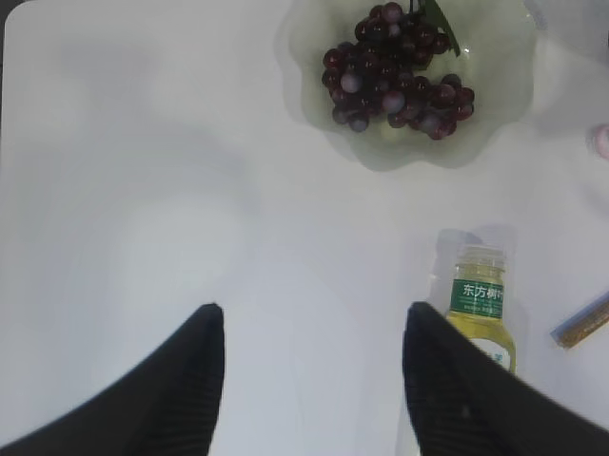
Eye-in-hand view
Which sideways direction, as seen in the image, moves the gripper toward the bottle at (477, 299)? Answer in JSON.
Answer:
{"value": "right"}
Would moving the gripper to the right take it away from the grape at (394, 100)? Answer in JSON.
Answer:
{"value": false}
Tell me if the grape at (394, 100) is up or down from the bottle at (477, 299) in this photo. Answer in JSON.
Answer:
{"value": "up"}
